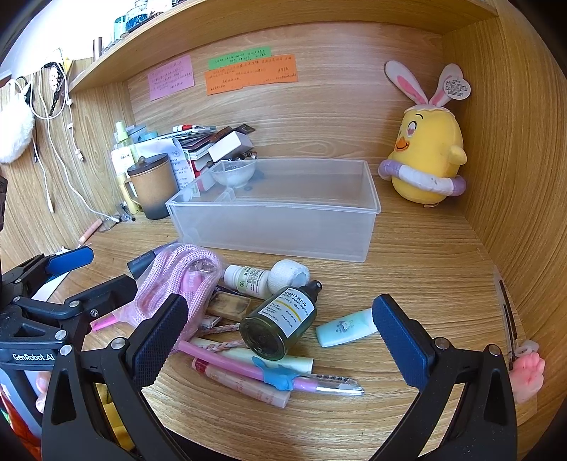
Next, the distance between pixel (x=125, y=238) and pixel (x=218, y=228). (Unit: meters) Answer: ~0.242 meters
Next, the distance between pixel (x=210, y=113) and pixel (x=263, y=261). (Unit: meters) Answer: ~0.390 meters
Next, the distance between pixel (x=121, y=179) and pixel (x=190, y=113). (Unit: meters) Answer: ~0.229 meters
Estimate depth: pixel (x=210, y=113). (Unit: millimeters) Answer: It's roughly 441 millimeters from the lens.
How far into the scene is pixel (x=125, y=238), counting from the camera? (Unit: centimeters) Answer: 35.3 centimeters, roughly.
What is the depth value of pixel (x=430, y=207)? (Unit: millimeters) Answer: About 320 millimeters from the camera.
